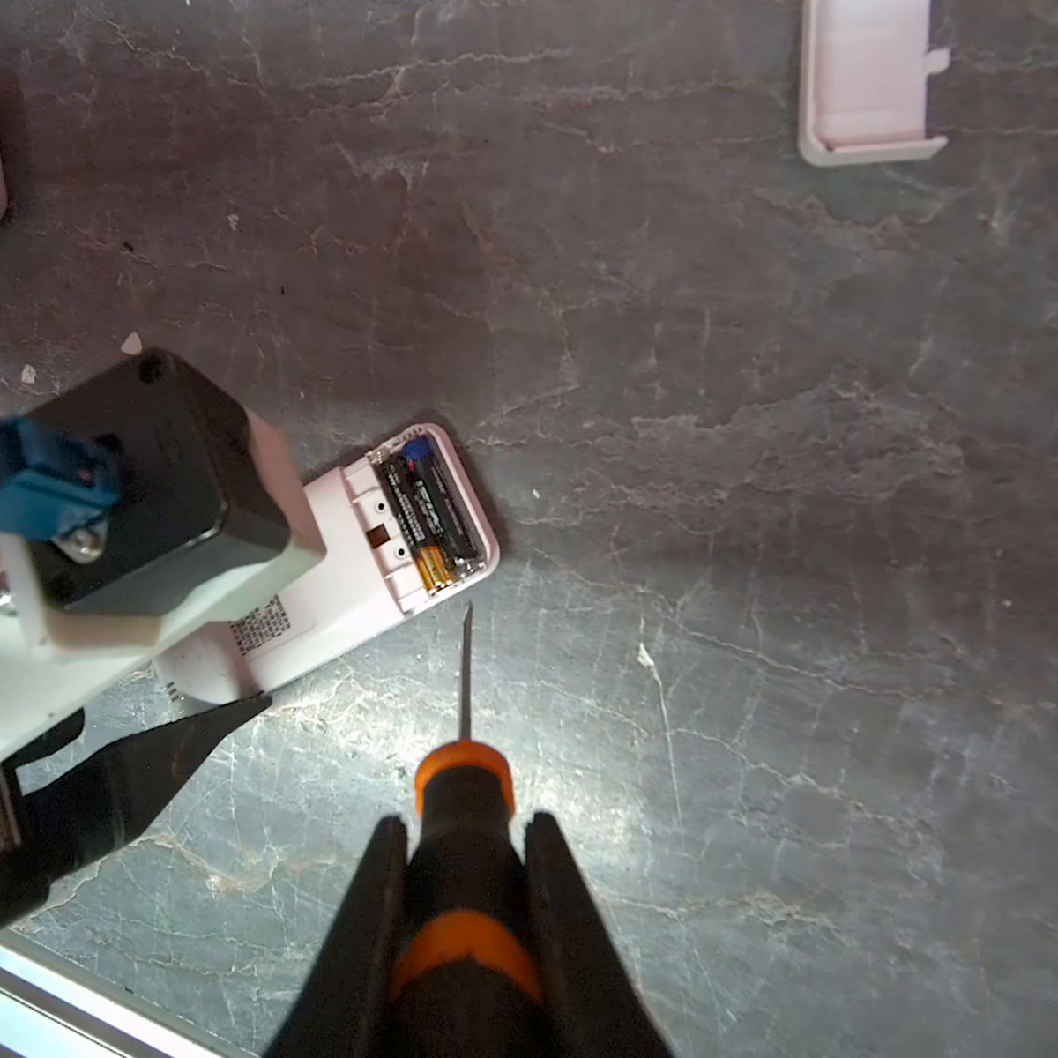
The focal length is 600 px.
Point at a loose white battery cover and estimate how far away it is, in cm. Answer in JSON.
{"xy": [869, 84], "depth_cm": 17.9}
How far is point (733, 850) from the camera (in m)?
0.196
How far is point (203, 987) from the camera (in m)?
0.233
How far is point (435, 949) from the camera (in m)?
0.068
